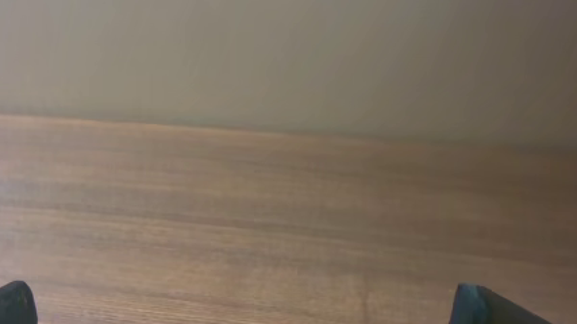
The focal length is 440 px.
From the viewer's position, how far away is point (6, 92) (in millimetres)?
623

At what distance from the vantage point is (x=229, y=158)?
0.55 m

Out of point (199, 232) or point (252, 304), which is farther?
point (199, 232)

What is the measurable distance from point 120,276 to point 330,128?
375 millimetres

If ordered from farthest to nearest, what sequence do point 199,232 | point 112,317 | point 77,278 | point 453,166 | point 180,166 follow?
point 453,166 > point 180,166 > point 199,232 > point 77,278 > point 112,317

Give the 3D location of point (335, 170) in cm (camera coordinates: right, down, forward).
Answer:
(5.6, 1.0, 53.9)

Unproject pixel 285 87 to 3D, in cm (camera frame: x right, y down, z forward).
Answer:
(-0.5, -10.5, 61.2)

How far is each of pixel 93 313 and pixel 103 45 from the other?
1.326ft

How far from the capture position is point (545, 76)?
1.957 ft

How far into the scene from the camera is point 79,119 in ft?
2.06

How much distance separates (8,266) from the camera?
350 mm

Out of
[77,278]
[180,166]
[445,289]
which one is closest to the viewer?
[77,278]

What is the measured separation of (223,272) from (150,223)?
0.10 m

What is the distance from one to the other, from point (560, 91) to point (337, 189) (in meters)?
0.35

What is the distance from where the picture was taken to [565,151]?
2.072 ft

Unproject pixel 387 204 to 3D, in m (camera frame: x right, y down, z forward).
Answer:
(0.103, 0.045, 0.480)

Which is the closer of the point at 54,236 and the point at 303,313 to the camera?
the point at 303,313

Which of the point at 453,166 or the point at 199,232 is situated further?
the point at 453,166

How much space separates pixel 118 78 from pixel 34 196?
23.2cm

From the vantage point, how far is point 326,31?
22.62 inches

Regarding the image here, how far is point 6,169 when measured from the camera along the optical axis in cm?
48.7

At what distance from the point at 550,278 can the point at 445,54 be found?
0.31m

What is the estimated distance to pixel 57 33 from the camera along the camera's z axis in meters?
0.58
